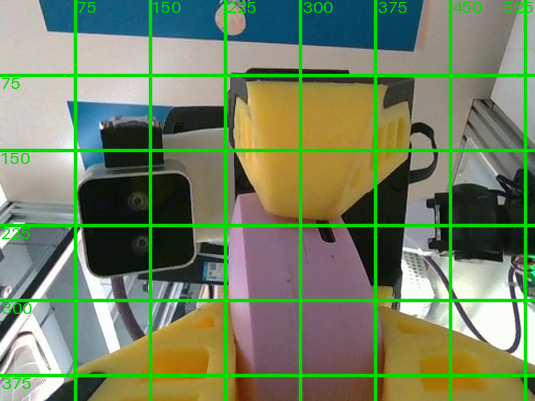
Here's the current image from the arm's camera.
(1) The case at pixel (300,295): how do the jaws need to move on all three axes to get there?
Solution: To get to the case at pixel (300,295): 0.2 cm to the left, 2.1 cm up and 1.3 cm back.
